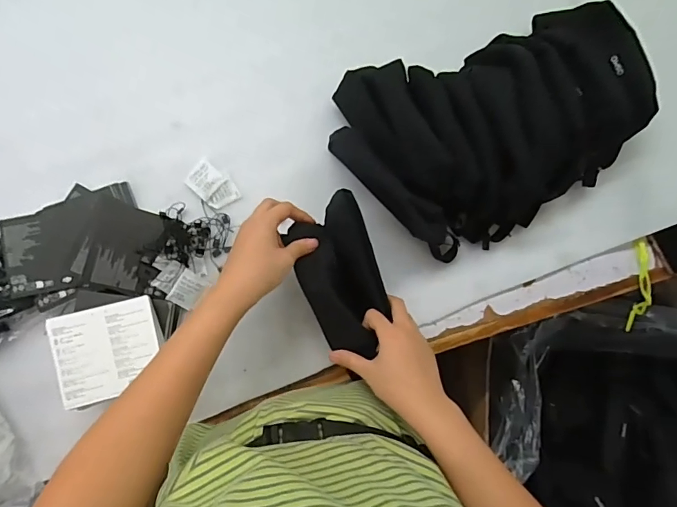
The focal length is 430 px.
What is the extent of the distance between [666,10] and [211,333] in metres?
0.93

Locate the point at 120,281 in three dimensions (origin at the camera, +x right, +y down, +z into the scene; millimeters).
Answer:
(-248, 32, 505)

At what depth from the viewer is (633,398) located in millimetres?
818

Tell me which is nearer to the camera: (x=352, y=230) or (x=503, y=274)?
(x=352, y=230)

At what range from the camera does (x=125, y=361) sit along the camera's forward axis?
1.498 feet

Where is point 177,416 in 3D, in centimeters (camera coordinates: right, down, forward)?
(-13.1, 13.4, 35.8)

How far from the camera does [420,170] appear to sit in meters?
0.51

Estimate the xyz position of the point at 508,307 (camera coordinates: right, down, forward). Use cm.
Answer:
(23.2, 7.4, 58.1)

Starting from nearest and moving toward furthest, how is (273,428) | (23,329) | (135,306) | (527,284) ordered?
(273,428) < (135,306) < (23,329) < (527,284)

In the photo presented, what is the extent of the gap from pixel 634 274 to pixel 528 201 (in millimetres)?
212

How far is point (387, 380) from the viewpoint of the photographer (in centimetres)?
42.9

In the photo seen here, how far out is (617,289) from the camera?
0.59 meters

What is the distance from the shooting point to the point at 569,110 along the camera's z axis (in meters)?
0.51

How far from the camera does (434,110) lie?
0.51m

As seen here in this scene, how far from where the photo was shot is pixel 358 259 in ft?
1.59

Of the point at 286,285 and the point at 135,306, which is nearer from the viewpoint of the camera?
the point at 135,306

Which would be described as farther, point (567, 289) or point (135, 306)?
point (567, 289)

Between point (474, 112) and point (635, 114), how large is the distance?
22.2 cm

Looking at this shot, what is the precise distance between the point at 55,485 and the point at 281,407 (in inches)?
6.93

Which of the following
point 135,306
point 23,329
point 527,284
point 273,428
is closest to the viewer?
point 273,428

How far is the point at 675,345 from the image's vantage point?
2.036 ft

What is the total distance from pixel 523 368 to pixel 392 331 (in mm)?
490

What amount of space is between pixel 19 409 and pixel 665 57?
1.13 meters
